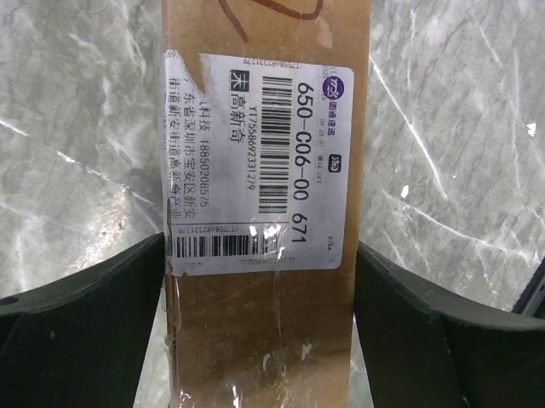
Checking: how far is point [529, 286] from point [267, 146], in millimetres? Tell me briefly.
As the crow flies, point [529, 286] to point [267, 146] is 255 mm.
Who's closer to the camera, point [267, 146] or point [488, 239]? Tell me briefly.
Of point [267, 146] and point [488, 239], the one in front from the camera's view is point [267, 146].
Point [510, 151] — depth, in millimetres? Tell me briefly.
In this image, the depth of point [510, 151] is roughly 229 mm.
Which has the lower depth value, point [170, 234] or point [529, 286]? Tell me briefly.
Of point [170, 234] and point [529, 286], nearest the camera position is point [170, 234].
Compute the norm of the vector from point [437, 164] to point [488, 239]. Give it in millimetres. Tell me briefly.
The distance of point [437, 164] from point [488, 239] is about 72 mm.
